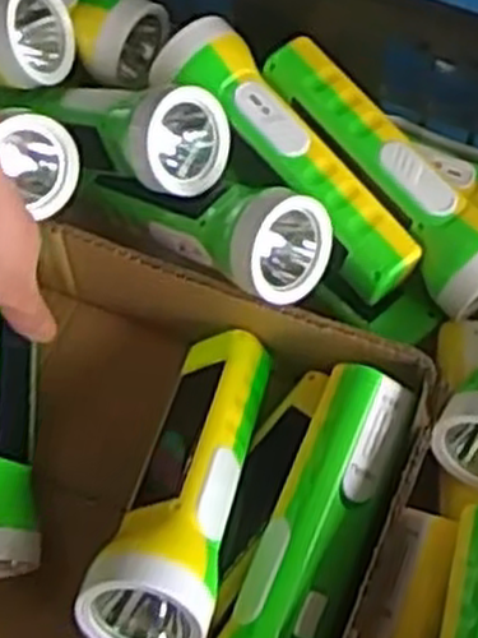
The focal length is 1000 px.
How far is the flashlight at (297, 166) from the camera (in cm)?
51.5
